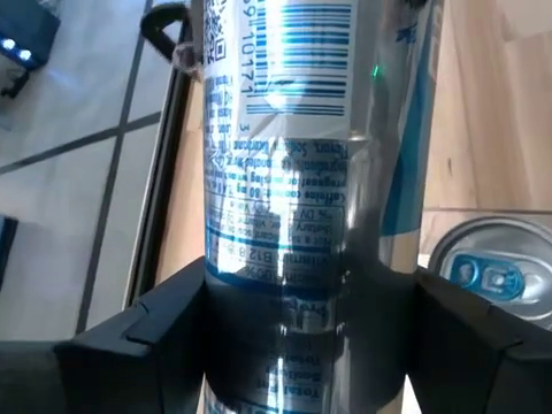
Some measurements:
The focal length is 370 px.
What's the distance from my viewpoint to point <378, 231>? I'd say 7.6 centimeters.
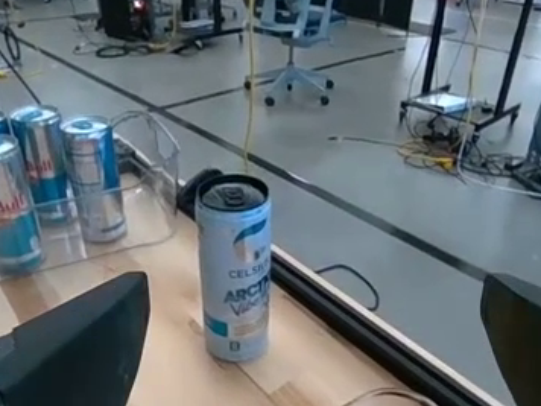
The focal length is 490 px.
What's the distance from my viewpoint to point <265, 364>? I'd say 42.8 centimeters.
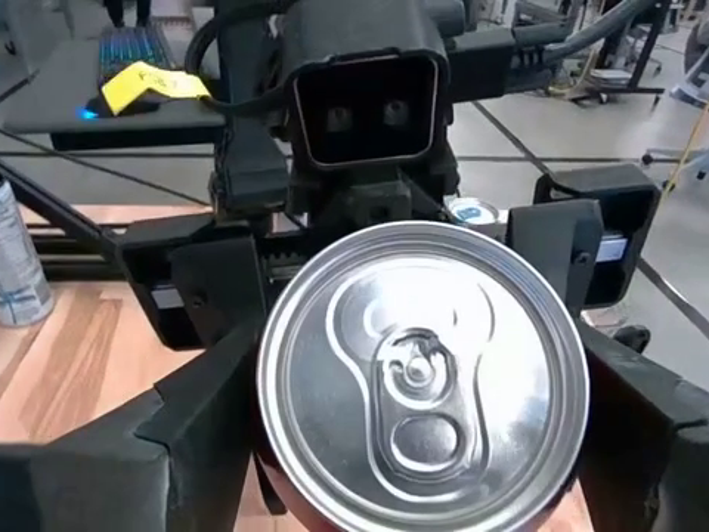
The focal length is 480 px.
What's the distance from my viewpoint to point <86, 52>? I'd say 112.2 centimeters.
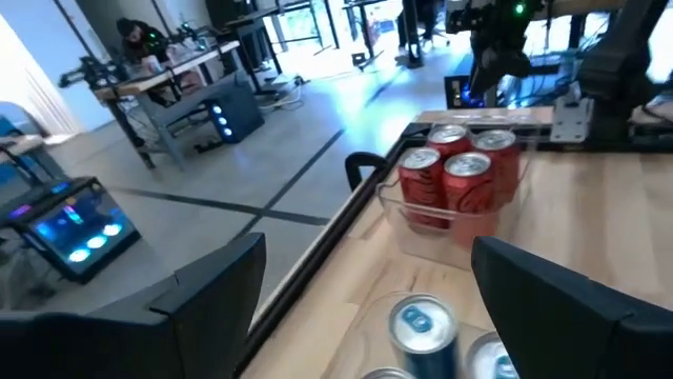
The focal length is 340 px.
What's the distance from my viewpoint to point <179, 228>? I'd say 246.1 centimeters.
